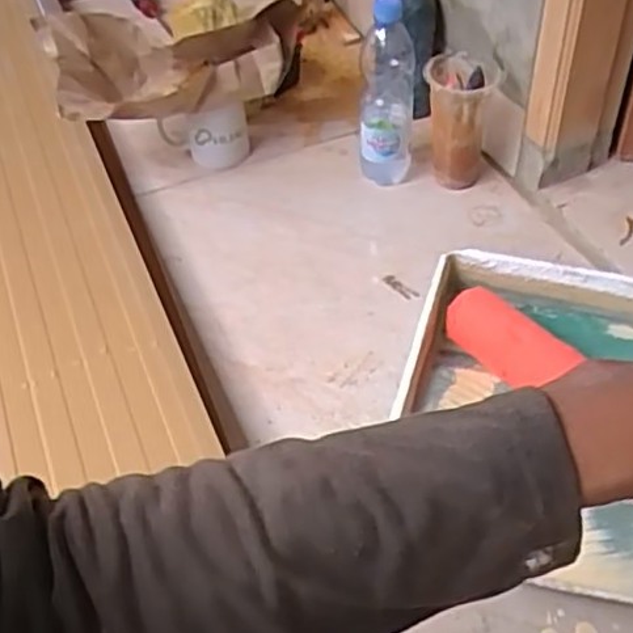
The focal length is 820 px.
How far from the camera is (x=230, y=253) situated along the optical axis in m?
0.989

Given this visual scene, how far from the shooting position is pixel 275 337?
0.905 metres

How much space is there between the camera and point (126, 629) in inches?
10.63

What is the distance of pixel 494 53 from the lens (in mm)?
999

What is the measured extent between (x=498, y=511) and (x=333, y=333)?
64.1 centimetres

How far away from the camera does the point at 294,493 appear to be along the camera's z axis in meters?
0.277

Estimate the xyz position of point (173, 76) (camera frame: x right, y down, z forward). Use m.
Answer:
(-0.192, -0.324, 1.133)

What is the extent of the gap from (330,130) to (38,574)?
38.04 inches

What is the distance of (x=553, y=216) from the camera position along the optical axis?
0.994m

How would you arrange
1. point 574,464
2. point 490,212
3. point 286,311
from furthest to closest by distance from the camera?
1. point 490,212
2. point 286,311
3. point 574,464

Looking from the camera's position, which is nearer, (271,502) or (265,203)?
(271,502)

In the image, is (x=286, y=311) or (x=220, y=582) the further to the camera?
(x=286, y=311)

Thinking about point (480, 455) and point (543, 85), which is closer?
point (480, 455)

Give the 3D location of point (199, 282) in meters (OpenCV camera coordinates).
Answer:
(-0.133, -0.039, 0.953)

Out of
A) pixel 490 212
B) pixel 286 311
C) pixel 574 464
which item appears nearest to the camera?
pixel 574 464

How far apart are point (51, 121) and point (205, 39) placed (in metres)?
0.221

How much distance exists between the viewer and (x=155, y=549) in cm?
27.1

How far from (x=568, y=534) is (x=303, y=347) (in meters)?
0.640

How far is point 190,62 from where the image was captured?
112.3 centimetres

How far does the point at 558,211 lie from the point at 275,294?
0.359 m

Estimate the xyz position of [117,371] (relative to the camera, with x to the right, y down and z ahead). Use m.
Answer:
(-0.196, 0.055, 0.817)

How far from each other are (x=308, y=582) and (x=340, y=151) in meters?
0.941

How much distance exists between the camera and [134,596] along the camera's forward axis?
27.0cm
